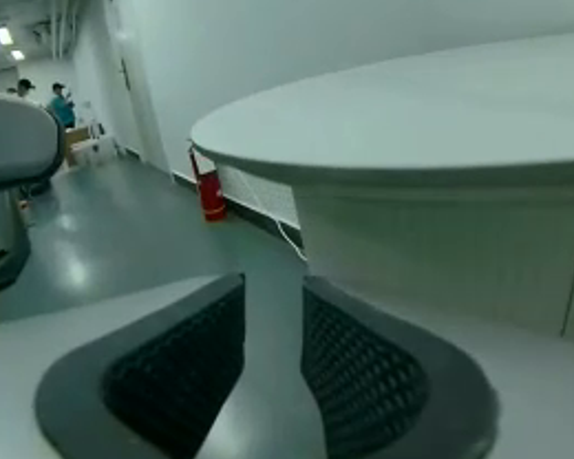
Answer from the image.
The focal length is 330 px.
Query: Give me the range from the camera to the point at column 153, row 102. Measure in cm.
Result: Looks like 239.6 centimetres.
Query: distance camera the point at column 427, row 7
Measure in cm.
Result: About 57.1 centimetres.
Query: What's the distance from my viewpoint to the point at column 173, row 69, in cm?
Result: Roughly 181.8 centimetres.
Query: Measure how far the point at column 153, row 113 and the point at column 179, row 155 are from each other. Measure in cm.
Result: About 53.6 centimetres.
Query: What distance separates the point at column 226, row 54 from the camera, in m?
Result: Close to 1.282 metres.
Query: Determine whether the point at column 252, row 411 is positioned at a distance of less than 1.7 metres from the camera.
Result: yes
